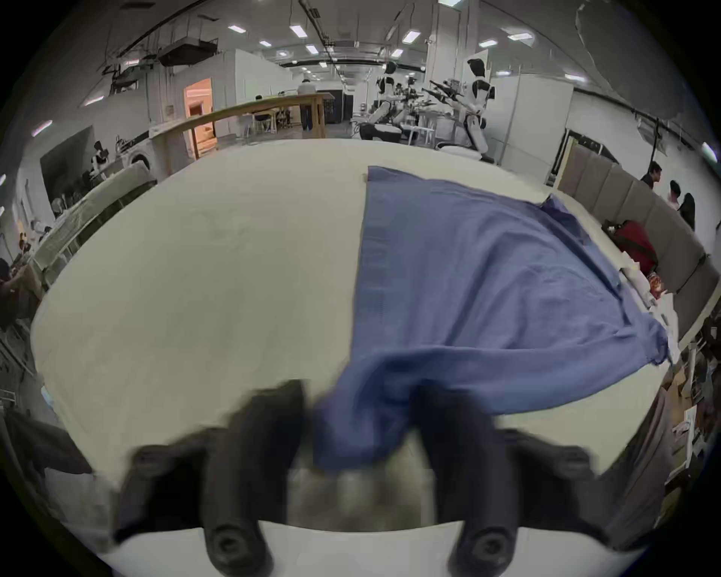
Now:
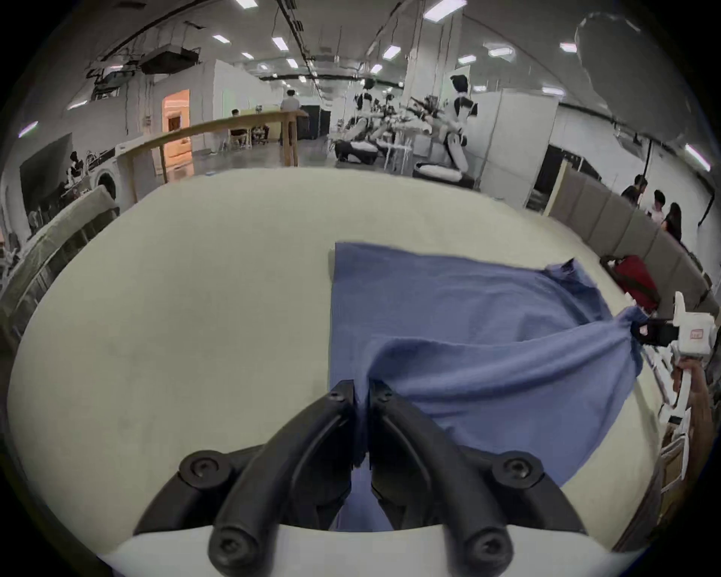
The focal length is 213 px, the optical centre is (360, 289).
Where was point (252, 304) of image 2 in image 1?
[326, 186]
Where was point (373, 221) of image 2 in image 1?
[399, 164]
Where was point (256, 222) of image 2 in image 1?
[315, 161]
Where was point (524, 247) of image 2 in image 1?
[520, 192]
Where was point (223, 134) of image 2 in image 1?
[247, 120]
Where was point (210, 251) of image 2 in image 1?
[285, 172]
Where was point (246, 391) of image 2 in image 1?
[329, 208]
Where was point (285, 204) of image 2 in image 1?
[333, 154]
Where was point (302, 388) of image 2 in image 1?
[363, 207]
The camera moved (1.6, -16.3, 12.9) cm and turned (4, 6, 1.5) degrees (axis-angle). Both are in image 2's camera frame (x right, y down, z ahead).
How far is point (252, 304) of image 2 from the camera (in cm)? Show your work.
Same point in image 1: (326, 186)
Lens distortion: too large to triangulate
Estimated depth ≈ 20.2 cm
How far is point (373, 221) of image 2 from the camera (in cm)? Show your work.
Same point in image 1: (399, 164)
Lens distortion: too large to triangulate
Estimated depth ≈ 37.8 cm
